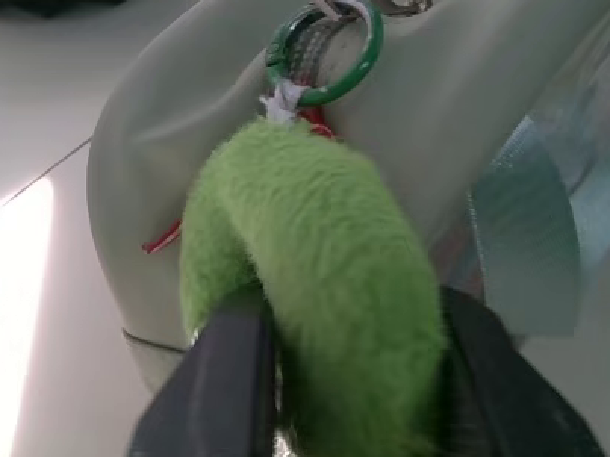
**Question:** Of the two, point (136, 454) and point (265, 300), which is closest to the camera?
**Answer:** point (136, 454)

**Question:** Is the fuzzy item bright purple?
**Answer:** No, it's green.

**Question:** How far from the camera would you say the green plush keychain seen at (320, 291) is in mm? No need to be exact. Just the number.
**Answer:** 73

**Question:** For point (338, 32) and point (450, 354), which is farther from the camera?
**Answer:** point (338, 32)

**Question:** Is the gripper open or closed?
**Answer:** Open

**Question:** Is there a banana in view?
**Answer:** No, there isn't.

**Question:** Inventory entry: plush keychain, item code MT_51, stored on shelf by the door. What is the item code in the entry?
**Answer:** MT_51

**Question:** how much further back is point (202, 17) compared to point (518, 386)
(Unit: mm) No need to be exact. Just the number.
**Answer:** 67

